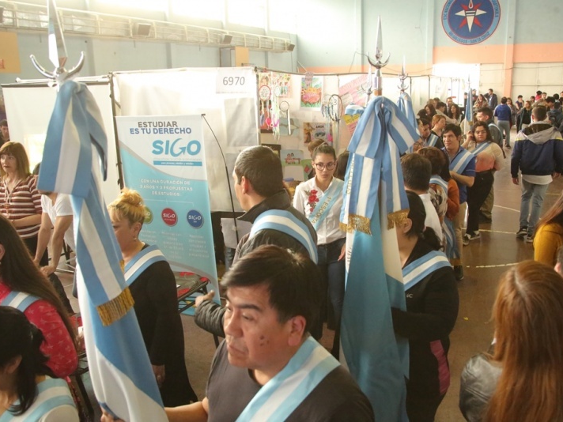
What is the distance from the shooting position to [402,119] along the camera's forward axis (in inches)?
85.3

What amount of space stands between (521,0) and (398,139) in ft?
60.9

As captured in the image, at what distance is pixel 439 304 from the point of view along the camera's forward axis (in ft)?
6.54

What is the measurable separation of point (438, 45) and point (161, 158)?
56.9ft

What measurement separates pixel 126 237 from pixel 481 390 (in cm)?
182

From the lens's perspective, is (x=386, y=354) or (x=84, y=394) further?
(x=84, y=394)

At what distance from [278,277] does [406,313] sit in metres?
0.99

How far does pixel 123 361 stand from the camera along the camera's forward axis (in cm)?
149

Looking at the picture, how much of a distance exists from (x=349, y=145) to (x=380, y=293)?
670 millimetres

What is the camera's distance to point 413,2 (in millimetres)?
18595

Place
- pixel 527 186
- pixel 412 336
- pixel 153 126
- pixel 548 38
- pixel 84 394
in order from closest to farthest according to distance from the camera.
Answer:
pixel 412 336
pixel 84 394
pixel 153 126
pixel 527 186
pixel 548 38

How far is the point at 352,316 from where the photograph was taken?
2.15 metres

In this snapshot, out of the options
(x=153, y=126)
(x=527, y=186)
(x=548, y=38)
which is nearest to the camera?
(x=153, y=126)

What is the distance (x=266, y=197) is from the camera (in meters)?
2.29

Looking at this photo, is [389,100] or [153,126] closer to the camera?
[389,100]

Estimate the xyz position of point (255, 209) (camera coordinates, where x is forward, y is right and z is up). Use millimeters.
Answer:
(2250, -120, 6)

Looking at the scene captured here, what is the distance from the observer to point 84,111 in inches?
58.6

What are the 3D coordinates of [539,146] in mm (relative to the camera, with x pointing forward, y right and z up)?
(5574, 3046, 760)

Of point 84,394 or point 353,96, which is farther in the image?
point 353,96

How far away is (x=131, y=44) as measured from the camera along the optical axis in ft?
42.5

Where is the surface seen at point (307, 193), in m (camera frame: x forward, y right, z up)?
(3.75, 0.21, 0.14)

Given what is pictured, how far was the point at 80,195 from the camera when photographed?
1.42m

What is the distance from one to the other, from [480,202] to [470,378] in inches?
193
